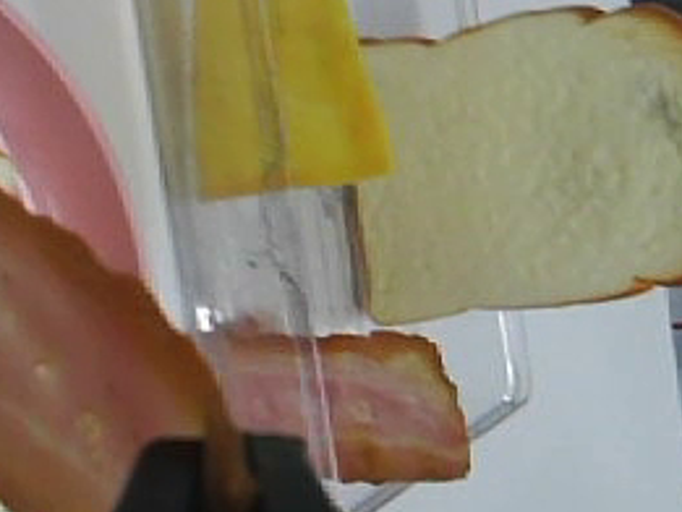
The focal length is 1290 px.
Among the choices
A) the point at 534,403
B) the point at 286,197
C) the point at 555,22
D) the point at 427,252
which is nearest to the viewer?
the point at 286,197

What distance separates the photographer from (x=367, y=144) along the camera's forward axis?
1.142ft

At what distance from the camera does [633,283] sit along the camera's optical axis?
439mm

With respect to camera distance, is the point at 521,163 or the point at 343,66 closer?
the point at 343,66

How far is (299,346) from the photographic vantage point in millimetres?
380

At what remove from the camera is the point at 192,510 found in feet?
0.332

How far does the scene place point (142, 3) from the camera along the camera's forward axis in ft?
1.297

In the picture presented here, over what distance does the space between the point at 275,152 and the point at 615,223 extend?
5.11 inches

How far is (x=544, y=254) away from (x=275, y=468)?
349mm

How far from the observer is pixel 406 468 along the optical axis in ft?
1.197

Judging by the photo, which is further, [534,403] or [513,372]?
[534,403]

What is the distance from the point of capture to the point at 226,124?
386mm

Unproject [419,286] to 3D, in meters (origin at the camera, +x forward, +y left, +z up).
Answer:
(0.473, -0.028, -0.011)

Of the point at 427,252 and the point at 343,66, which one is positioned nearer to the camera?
the point at 343,66

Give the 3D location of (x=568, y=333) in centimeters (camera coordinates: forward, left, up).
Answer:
(65.1, -11.1, -3.7)

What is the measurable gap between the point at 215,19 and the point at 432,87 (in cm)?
10.5

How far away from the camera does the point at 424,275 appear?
471 millimetres

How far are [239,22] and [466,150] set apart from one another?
116 mm

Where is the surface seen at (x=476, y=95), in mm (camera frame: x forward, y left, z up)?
(452, -47, 56)

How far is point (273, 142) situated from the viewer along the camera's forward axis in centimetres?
36.9

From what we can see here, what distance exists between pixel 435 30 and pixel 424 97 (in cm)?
5.2

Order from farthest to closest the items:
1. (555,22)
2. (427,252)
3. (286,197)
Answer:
(427,252) > (555,22) > (286,197)

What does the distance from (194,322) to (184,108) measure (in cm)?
6.9
